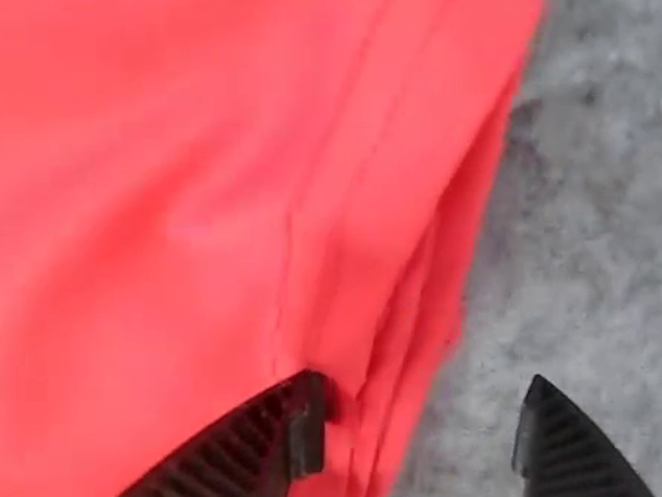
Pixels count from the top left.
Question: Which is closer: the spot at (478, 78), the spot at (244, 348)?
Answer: spot at (478, 78)

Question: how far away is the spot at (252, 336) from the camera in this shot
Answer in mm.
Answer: 134

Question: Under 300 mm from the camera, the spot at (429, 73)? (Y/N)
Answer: Y

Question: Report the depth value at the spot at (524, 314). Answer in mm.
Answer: 134

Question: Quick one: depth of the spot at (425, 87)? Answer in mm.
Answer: 115

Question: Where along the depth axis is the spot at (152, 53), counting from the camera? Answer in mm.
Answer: 115

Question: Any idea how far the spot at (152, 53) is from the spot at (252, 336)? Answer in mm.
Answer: 55

